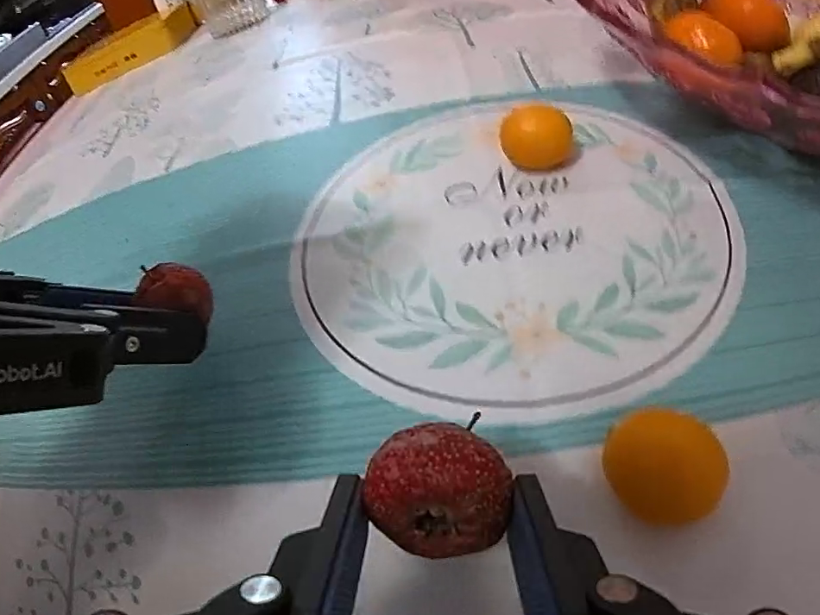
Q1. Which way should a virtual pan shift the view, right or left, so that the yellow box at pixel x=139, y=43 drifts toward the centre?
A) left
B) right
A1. A

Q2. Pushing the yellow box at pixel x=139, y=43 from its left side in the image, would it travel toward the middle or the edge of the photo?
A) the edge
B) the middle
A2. B

